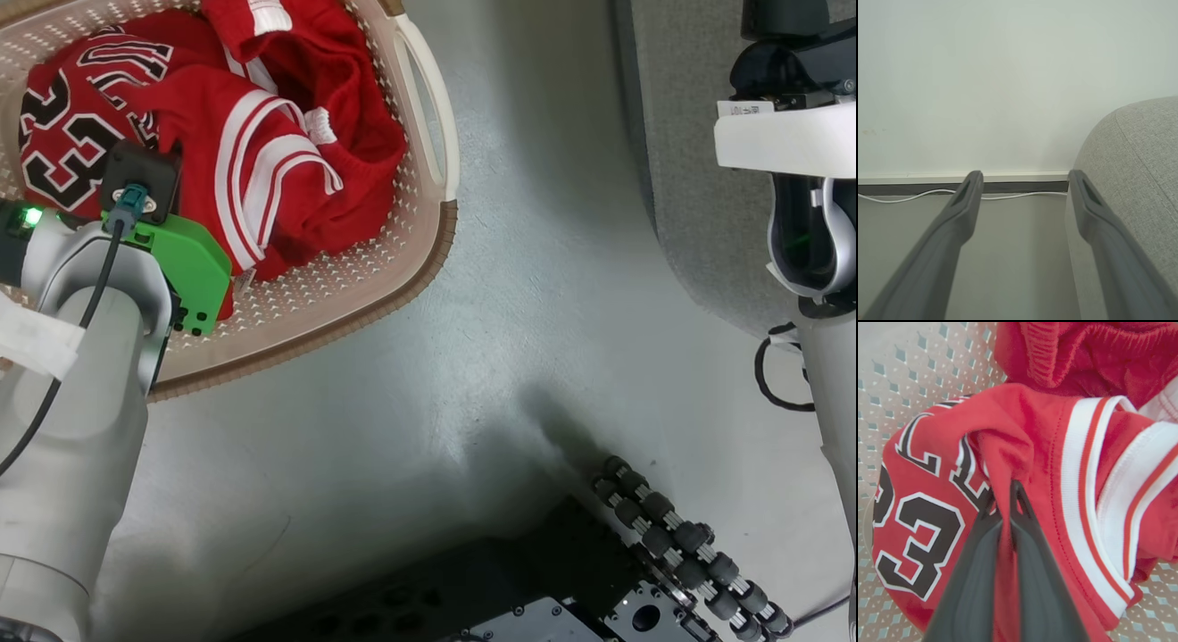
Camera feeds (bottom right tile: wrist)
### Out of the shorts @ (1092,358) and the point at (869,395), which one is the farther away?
The shorts @ (1092,358).

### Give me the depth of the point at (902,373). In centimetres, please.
Around 9.7 cm.

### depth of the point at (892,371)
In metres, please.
Around 0.092 m.

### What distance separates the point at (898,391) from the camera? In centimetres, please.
Around 10.4 cm.

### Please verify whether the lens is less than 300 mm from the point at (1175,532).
Yes.

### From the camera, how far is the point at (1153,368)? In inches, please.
Around 4.4 in.

